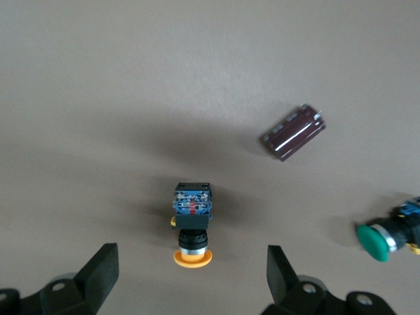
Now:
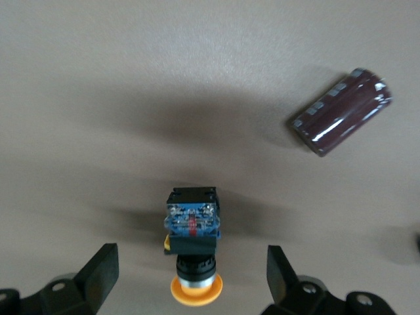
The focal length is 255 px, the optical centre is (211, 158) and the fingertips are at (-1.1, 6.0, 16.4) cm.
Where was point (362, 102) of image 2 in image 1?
[306, 126]
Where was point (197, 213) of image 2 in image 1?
[196, 198]
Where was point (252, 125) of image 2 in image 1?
[236, 140]
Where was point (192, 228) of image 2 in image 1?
[192, 209]
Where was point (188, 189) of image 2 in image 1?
[189, 183]
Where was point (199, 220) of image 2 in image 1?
[197, 203]
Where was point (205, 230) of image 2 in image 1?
[201, 211]
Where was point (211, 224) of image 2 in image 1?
[206, 206]
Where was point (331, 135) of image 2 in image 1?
[287, 147]
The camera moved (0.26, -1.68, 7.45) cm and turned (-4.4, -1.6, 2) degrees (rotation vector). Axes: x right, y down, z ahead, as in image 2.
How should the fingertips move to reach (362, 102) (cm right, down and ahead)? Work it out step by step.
Match in image 1: (306, 126)
Lens distortion: small
Without the rotation = (306, 126) rotated by (4.4, 1.6, -2) degrees = (314, 102)
Disparity in x = 314 - 362 = -48 px
Pixels from centre = 314 - 211 = 103 px
Depth = (focal length · move right - pixels from centre · move ahead) / disparity = (255 · 0.26 - 103 · 7.45) / (-48) = (66.3 - 767.35) / (-48) = -701.05 / (-48) = 14.6 cm
Right of the camera = (x - centre x) · depth / focal length = (362 - 211) · 14.6 / 255 = 8.6 cm
Down from the camera = (y - centre y) · depth / focal length = (102 - 158) · 14.6 / 255 = -3.2 cm
From the fingertips = (right, down, depth) - fingertips = (8.6, -3.2, 14.6) - (-1.1, 6.0, 16.4) = (9.7, -9.2, -1.8) cm
If I closed now, would that point be between the fingertips? no
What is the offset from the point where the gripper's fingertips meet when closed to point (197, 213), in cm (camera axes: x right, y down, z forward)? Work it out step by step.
Match in image 1: (196, 198)
Lens distortion: small
Without the rotation = (196, 198) rotated by (4.4, 1.6, -2) degrees = (204, 178)
Disparity in y = 178 - 213 = -35 px
Pixels from centre = 178 - 158 = 20 px
Depth = (focal length · move down - pixels from centre · move ahead) / disparity = (255 · (-1.68) - 20 · 7.45) / (-35) = (-428.4 - 149) / (-35) = -577.4 / (-35) = 16.5 cm
Right of the camera = (x - centre x) · depth / focal length = (197 - 211) · 16.5 / 255 = -0.9 cm
Down from the camera = (y - centre y) · depth / focal length = (213 - 158) · 16.5 / 255 = 3.6 cm
From the fingertips = (right, down, depth) - fingertips = (-0.9, 3.6, 16.5) - (-1.1, 6.0, 16.4) = (0.2, -2.4, 0.1) cm
If I closed now, would that point be between the fingertips? no
